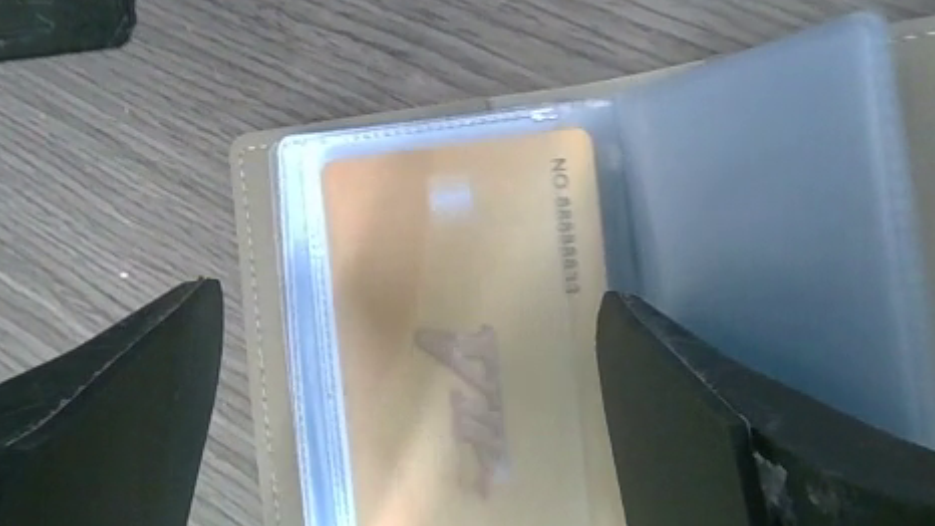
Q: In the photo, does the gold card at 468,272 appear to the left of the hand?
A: no
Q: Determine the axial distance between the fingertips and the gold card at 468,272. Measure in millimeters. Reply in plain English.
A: Still 9mm.
